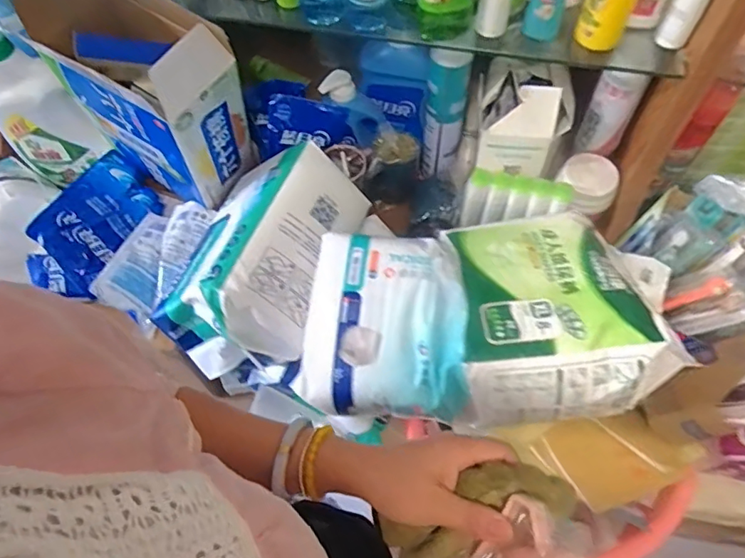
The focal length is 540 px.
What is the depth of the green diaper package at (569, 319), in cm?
73.0
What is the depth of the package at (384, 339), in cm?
73.2
